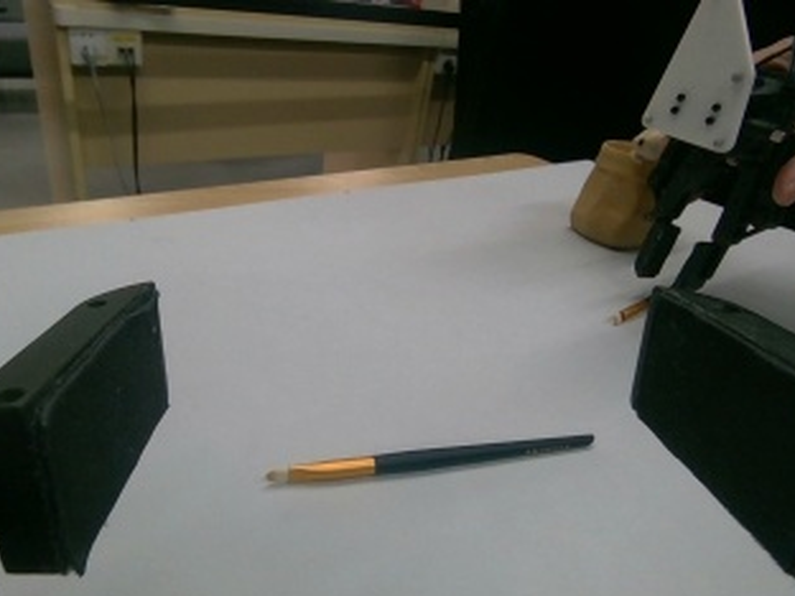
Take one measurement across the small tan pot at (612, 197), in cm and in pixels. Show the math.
True span: about 8.8 cm
Edge pixels: (603, 244), (629, 140)
Span in pixels = sqrt((629 - 603)^2 + (244 - 140)^2) = 107 px
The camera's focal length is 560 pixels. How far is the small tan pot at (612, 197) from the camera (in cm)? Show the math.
Depth = focal length * true span / span in pixels = 560 * 8.8 / 107 = 46.1 cm
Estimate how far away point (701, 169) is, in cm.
35.0
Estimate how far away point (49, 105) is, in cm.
152.6
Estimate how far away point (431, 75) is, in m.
1.922
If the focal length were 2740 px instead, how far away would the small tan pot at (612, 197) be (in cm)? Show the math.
Depth = focal length * true span / span in pixels = 2740 * 8.8 / 107 = 225.3 cm
